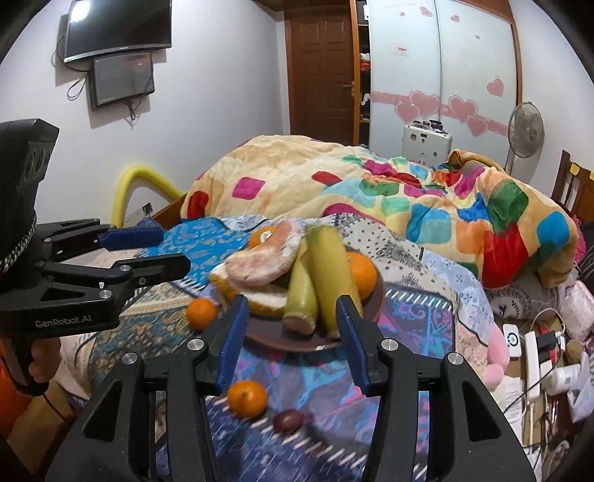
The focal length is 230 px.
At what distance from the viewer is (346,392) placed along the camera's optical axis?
0.172 m

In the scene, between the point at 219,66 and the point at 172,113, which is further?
the point at 219,66

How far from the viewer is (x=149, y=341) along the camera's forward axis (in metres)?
0.217

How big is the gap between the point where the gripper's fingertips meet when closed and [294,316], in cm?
7.7

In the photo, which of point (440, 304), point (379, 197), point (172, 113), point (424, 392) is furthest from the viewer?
point (172, 113)

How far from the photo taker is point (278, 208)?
22.64 inches

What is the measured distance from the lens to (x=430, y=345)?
197 millimetres

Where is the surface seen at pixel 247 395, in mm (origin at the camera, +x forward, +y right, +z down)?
(151, -33, 118)

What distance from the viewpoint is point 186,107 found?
4.160ft

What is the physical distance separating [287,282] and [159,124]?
1.435 metres

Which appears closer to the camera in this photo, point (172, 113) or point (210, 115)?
point (172, 113)

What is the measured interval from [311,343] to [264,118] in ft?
8.227

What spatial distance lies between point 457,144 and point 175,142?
217.2 centimetres

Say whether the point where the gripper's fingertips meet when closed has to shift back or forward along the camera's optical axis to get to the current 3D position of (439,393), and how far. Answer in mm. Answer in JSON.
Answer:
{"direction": "back", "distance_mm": 73}

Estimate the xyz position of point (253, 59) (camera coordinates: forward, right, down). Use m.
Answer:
(1.701, -0.362, -1.858)

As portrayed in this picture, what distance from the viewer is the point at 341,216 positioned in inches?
18.10

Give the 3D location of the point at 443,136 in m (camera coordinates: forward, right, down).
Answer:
(1.182, 1.048, -0.749)

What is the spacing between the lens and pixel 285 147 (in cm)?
81.3

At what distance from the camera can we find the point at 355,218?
452 mm

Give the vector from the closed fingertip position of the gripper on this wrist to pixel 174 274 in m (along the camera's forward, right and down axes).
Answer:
(0.008, -0.077, -0.018)

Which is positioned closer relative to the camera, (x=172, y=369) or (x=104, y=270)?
(x=172, y=369)

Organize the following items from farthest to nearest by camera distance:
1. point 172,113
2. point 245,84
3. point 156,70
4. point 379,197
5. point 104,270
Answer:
point 245,84, point 172,113, point 156,70, point 379,197, point 104,270

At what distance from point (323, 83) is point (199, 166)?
170.2 cm

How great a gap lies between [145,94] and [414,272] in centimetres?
146.3

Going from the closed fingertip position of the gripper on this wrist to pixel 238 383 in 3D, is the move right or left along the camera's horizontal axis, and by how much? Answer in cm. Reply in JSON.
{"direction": "left", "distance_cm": 4.3}

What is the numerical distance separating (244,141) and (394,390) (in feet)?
7.421

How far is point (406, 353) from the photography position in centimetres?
6.9
